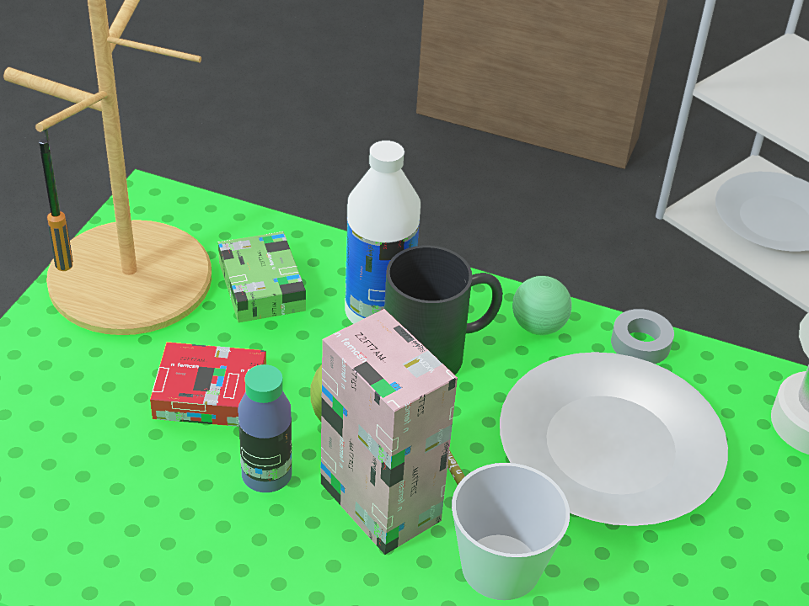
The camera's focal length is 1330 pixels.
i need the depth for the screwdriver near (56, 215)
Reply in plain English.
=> The camera sees the screwdriver near (56, 215) at a depth of 44.3 inches.
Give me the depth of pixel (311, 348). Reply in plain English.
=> From where the picture was taken, pixel (311, 348) is about 49.5 inches away.
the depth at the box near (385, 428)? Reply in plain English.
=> The image puts the box near (385, 428) at a depth of 39.1 inches.
